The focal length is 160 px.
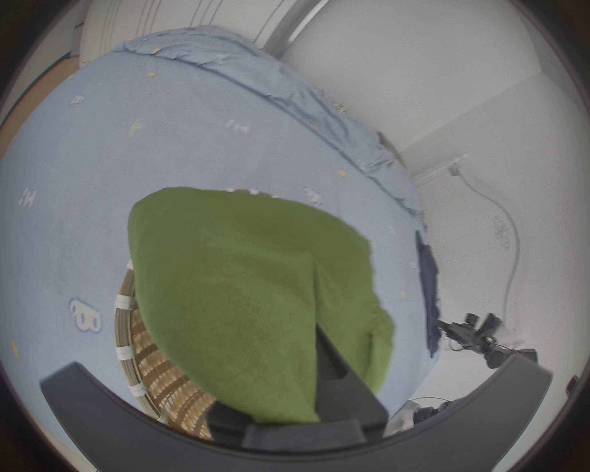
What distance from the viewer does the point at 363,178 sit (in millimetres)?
562

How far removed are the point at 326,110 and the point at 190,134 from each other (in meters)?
0.47

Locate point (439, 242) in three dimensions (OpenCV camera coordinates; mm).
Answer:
(1078, 47, 928)

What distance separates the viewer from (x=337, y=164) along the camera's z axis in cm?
47.0

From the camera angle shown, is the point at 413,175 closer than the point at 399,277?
No

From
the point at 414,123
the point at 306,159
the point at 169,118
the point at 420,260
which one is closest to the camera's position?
the point at 169,118

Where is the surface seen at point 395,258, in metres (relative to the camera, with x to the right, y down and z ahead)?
(0.363, 0.081, 0.510)

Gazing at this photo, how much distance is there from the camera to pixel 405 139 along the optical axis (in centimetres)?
132.0

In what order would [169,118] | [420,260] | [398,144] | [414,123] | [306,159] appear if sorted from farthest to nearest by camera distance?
[398,144]
[414,123]
[420,260]
[306,159]
[169,118]

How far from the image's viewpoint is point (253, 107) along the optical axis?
342mm

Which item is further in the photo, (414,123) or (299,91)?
(414,123)

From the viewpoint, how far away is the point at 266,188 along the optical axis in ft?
0.92

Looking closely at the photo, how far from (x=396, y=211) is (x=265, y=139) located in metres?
0.67

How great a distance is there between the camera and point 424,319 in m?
0.56

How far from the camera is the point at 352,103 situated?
1114 mm

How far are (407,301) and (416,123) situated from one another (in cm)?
170.0

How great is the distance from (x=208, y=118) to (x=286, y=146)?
0.618ft

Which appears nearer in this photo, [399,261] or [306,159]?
[306,159]

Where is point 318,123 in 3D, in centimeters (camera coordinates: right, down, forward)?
(8.2, -38.1, 46.8)

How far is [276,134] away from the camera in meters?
0.35

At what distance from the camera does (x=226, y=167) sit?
0.807 feet

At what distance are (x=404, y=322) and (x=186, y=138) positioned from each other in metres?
0.76

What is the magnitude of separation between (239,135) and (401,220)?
0.77 meters
